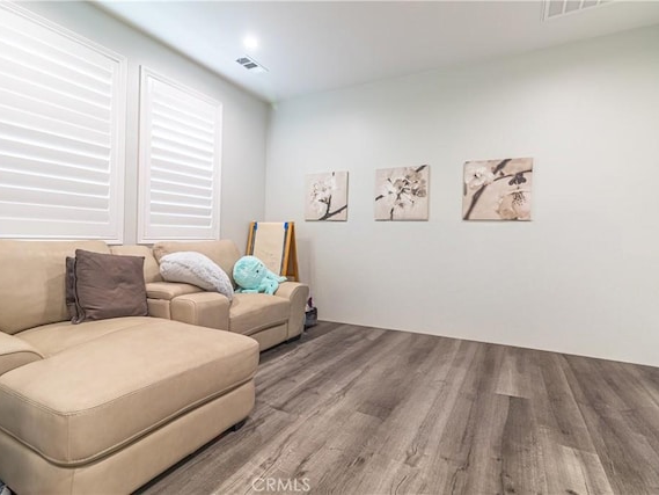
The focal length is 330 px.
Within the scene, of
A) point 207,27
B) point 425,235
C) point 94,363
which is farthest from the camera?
point 425,235

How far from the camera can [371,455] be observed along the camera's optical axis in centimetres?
156

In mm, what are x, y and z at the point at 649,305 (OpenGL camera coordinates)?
(2641, -478, -2864)

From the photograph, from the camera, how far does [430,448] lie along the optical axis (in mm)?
1635

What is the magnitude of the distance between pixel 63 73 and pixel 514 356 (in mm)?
4281

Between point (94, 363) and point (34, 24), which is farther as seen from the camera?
point (34, 24)

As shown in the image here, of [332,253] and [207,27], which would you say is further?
[332,253]

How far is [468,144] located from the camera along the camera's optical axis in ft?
11.3

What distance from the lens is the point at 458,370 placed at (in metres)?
2.64

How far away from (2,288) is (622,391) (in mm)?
3926

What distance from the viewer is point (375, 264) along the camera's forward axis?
3.88m

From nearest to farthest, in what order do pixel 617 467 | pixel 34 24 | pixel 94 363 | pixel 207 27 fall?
pixel 94 363, pixel 617 467, pixel 34 24, pixel 207 27

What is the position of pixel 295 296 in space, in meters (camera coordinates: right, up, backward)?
(-0.33, -0.47, -3.22)

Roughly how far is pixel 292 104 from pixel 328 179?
3.75 ft

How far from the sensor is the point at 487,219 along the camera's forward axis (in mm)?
3370

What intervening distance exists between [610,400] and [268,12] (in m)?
3.66

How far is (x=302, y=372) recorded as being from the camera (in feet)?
8.13

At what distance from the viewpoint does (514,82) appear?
327cm

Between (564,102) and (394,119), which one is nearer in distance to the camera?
(564,102)

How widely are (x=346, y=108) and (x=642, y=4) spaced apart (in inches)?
101

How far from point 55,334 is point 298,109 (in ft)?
11.7

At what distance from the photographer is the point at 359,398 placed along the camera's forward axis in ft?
6.92

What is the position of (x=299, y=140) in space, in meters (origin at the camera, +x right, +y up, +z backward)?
(-0.39, 1.38, -4.30)
